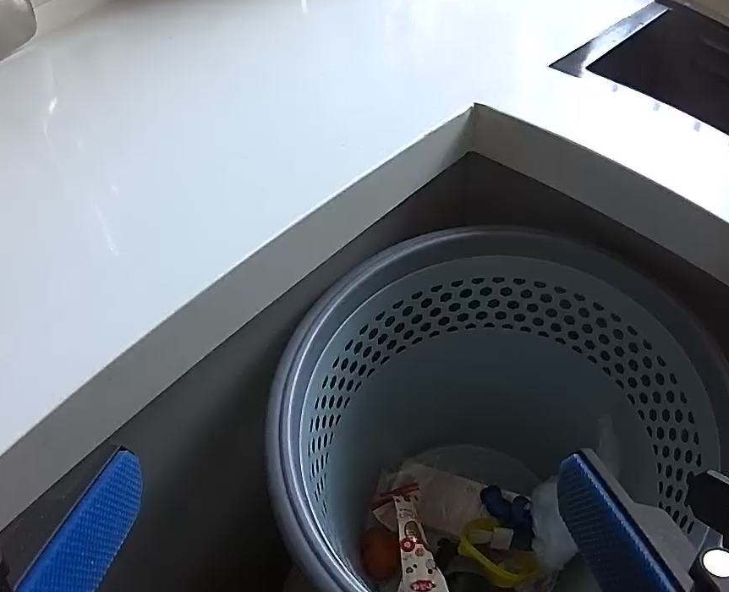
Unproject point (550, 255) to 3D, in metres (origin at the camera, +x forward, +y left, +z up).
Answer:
(0.323, -0.121, 0.026)

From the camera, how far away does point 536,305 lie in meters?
0.357

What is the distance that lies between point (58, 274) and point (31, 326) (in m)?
0.032

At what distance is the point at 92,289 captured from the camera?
20.9 centimetres

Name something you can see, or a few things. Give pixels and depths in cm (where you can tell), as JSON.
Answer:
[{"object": "white L-shaped counter", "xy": [114, 146], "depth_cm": 29.1}, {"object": "light blue perforated trash basket", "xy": [681, 366], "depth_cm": 28.1}, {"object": "yellow ring", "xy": [490, 556]}, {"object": "red-and-white wrapper", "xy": [416, 565], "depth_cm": 35.1}]

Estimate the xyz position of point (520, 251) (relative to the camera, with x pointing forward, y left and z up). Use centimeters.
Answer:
(32.6, -10.1, 2.9)

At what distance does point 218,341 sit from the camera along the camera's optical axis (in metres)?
0.230

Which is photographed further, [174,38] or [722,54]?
[722,54]

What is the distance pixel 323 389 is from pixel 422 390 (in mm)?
136

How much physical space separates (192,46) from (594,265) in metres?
0.370

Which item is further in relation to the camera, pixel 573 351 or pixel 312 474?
pixel 573 351

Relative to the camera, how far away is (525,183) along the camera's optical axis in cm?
33.4

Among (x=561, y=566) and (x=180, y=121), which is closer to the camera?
(x=180, y=121)

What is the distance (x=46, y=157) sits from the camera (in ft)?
0.956

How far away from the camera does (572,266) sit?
0.321m

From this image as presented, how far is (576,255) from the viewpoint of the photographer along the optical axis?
0.314 m

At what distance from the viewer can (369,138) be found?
0.912ft

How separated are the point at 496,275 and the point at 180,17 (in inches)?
16.60
